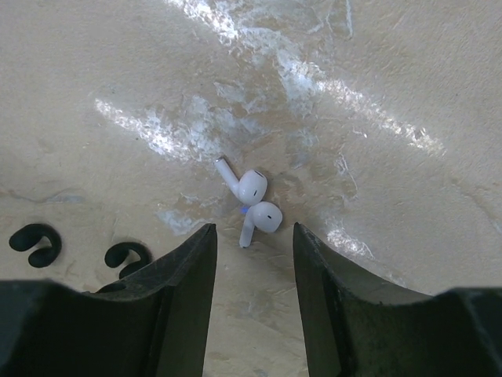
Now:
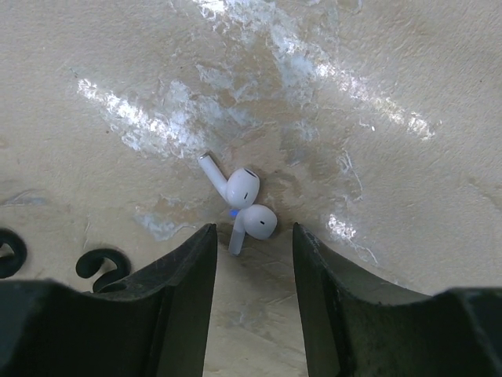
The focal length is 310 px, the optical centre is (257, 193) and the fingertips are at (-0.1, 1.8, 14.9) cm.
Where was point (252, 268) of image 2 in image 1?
[260, 260]
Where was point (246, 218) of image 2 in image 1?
[255, 214]
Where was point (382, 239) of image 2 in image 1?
[376, 234]
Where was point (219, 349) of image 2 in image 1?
[229, 338]
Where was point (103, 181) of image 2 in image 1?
[131, 181]
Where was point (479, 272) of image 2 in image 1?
[466, 265]
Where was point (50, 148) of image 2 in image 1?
[88, 153]
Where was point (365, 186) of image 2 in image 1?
[360, 186]
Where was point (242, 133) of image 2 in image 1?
[252, 140]
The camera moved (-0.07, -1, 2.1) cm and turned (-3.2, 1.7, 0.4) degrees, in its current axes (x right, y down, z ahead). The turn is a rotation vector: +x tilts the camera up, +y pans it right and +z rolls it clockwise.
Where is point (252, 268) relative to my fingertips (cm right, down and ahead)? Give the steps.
Match in image 1: (260, 260)
Lens distortion: small
Without the rotation = (260, 260) rotated by (3.2, -1.7, -0.4) degrees = (251, 242)
Parallax in y = 242 − 268 = -26 px
Pixels from centre = 242 − 193 = 49 px
Depth = (focal length × move down − pixels from centre × move ahead) / parallax = (310 × (-1) − 49 × 2.1) / (-26) = (-310 − 102.9) / (-26) = -412.9 / (-26) = 15.9 cm
Right of the camera = (x − centre x) × depth / focal length = (252 − 257) × 15.9 / 310 = -0.3 cm
Down from the camera = (y − centre y) × depth / focal length = (268 − 193) × 15.9 / 310 = 3.8 cm
Offset = (right, down, depth) − fingertips = (-0.3, 3.8, 15.9) − (-0.1, 1.8, 14.9) = (-0.2, 2.0, 1.0) cm
Between the fingers? no
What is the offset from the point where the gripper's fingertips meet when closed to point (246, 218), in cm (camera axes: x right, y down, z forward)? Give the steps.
Match in image 1: (255, 214)
Lens distortion: small
Without the rotation = (255, 214) rotated by (3.2, -1.7, -0.4) degrees = (246, 197)
Parallax in y = 197 − 218 = -21 px
Pixels from centre = 197 − 193 = 4 px
Depth = (focal length × move down − pixels from centre × move ahead) / parallax = (310 × (-1) − 4 × 2.1) / (-21) = (-310 − 8.4) / (-21) = -318.4 / (-21) = 15.2 cm
Right of the camera = (x − centre x) × depth / focal length = (246 − 257) × 15.2 / 310 = -0.5 cm
Down from the camera = (y − centre y) × depth / focal length = (218 − 193) × 15.2 / 310 = 1.2 cm
Offset = (right, down, depth) − fingertips = (-0.5, 1.2, 15.2) − (-0.1, 1.8, 14.9) = (-0.4, -0.6, 0.3) cm
Between the fingers? maybe
